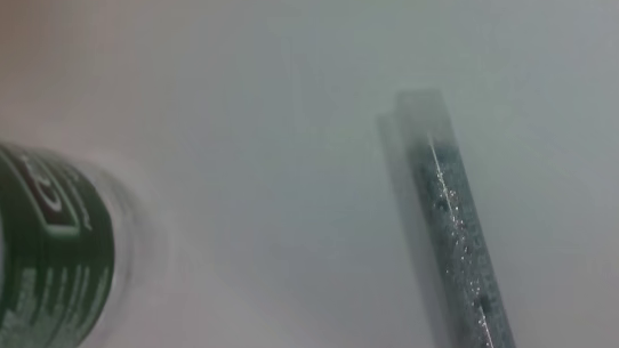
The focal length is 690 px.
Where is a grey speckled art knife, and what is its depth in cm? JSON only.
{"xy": [484, 341], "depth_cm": 19.1}
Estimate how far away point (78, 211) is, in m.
0.160
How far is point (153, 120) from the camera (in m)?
0.209
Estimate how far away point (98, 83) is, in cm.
21.2
